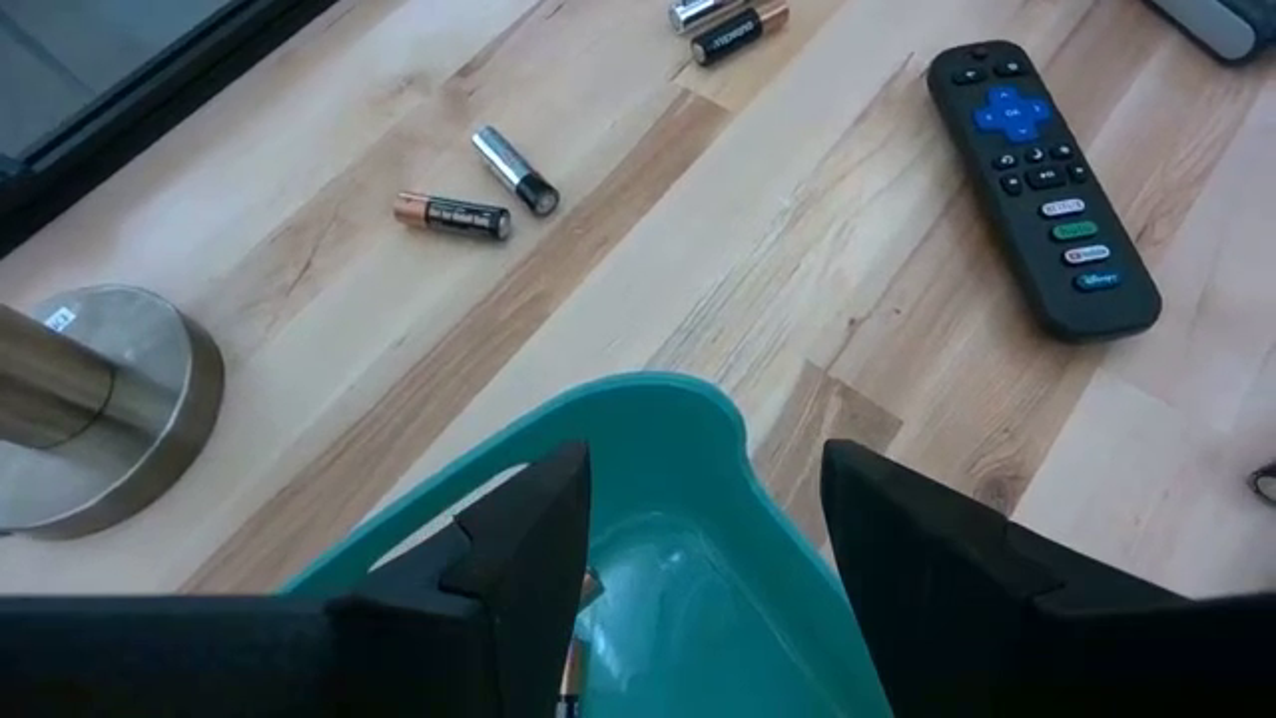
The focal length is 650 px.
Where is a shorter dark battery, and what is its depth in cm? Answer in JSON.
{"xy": [431, 212], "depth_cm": 26.9}
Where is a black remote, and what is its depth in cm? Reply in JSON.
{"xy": [1079, 268], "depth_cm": 22.5}
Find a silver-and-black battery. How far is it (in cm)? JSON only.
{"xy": [525, 182], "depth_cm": 27.0}
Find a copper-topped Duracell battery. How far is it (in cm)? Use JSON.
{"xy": [720, 46], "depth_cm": 29.8}
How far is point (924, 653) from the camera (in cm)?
7.1
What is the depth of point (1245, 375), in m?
0.225
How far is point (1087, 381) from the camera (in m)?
0.228
